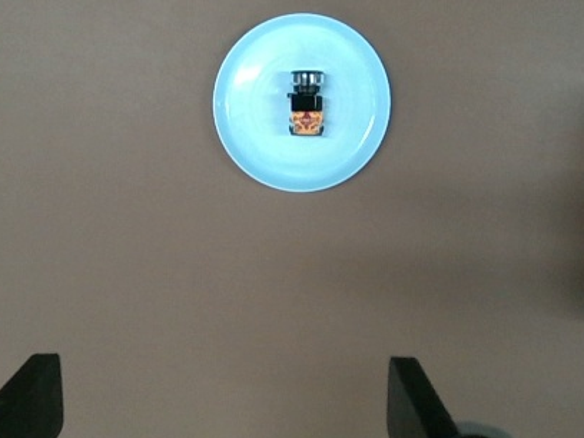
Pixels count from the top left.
* **the switch at pixel <305, 112> camera distance:** 56.4 centimeters.
* **the spot at pixel <173, 6> z-depth:** 57.6 centimeters.
* **the spot at pixel <126, 125> distance to camera:** 60.0 centimeters.
* **the spot at pixel <183, 275> range from camera:** 63.2 centimeters.
* **estimated depth of the spot at pixel <244, 417>:** 66.4 centimeters.
